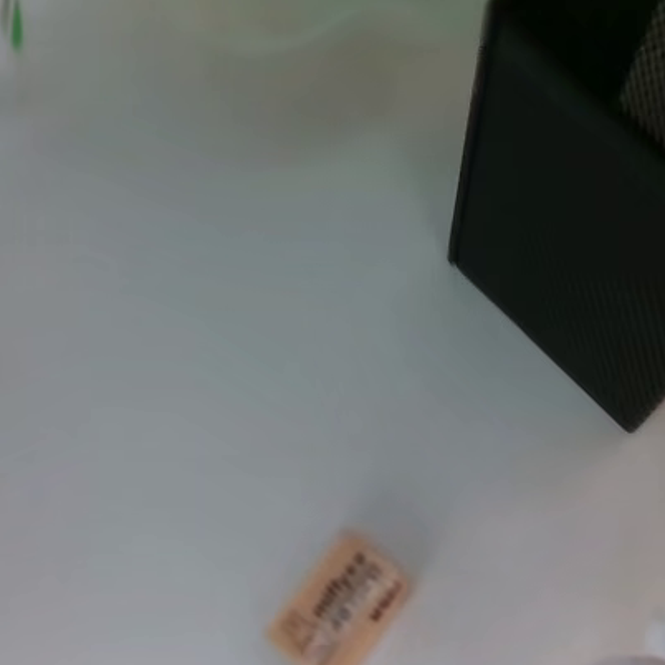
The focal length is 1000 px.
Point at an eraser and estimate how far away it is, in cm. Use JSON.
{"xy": [343, 614], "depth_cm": 23.8}
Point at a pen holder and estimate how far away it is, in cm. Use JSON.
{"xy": [655, 235], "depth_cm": 19.0}
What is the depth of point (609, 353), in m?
0.243
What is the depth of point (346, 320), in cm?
27.8
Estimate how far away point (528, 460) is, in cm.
26.4
